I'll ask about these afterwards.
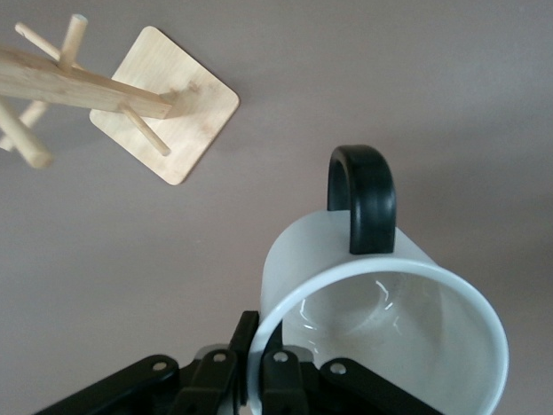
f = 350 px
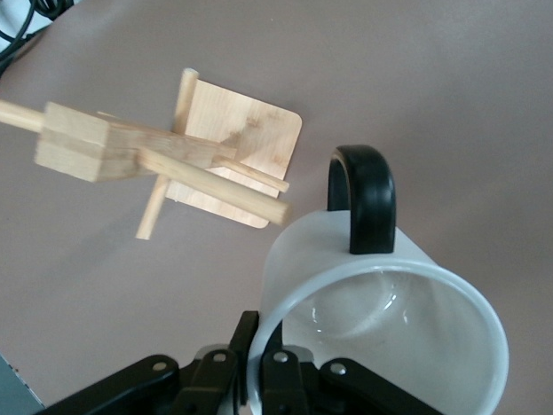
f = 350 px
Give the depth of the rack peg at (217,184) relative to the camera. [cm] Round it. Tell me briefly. About 15 centimeters from the camera.
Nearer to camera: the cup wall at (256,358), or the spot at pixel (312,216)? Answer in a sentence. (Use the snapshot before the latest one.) I'd say the cup wall at (256,358).
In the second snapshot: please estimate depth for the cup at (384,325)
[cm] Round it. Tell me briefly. Depth: 20 centimeters.
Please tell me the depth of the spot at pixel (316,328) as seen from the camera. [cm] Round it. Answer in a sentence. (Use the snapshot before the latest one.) The spot at pixel (316,328) sits about 21 centimeters away.
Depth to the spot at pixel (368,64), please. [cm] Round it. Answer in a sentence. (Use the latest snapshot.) I'd say 45 centimeters.
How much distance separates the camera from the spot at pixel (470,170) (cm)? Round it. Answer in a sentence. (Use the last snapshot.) That's 46 centimeters.
